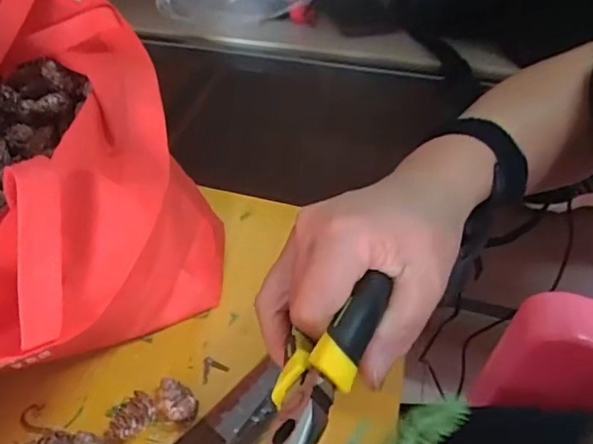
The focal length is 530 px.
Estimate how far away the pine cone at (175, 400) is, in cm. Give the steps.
Endpoints: (176, 379), (176, 422)
True size ≈ 3.0 cm
Apparent size = 422 - 379 = 43 px
Distance = focal length × true size / apparent size = 530 × 3.0 / 43 = 37.0 cm
